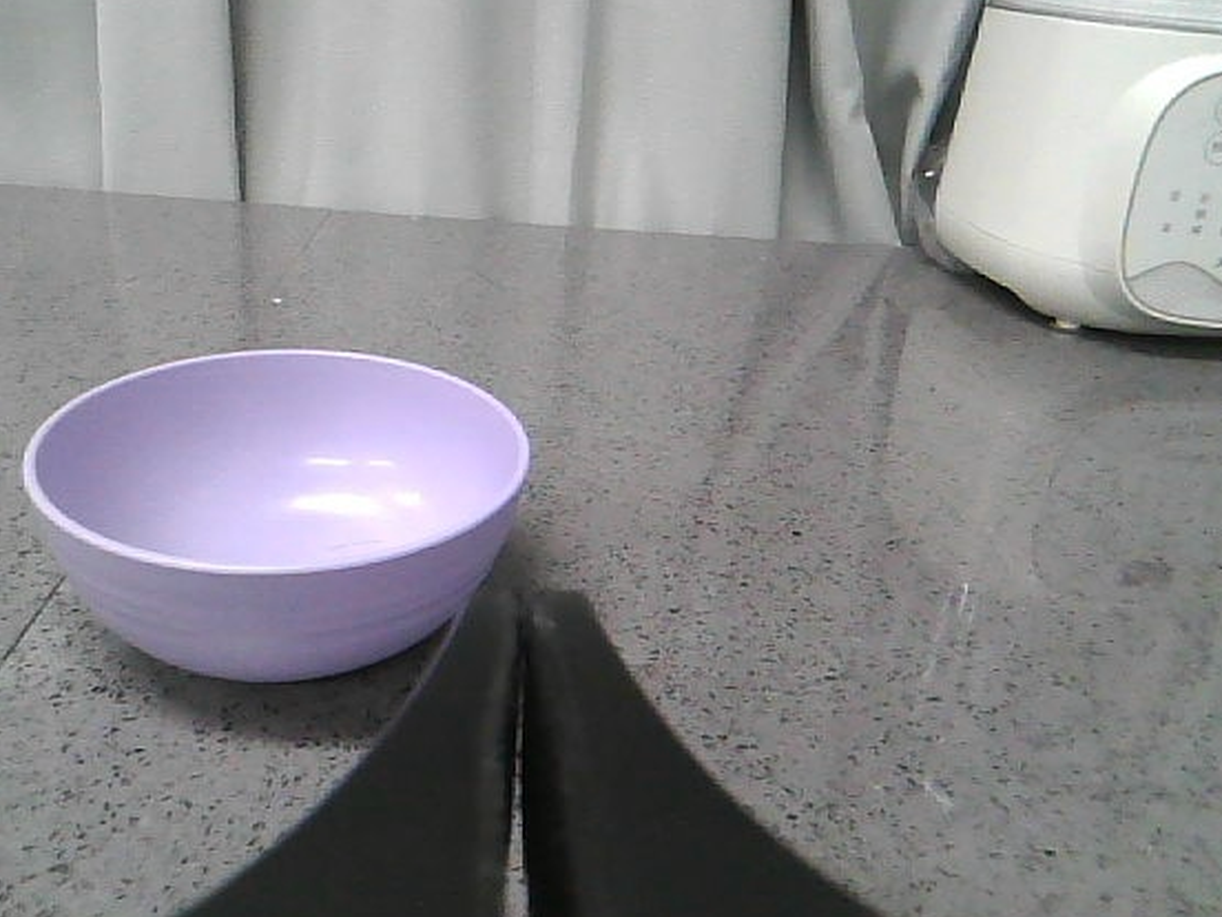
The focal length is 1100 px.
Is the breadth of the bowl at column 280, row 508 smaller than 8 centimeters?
nope
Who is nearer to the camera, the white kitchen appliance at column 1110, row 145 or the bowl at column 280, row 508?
the bowl
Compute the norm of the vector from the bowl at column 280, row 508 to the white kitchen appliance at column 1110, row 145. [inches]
18.1 inches
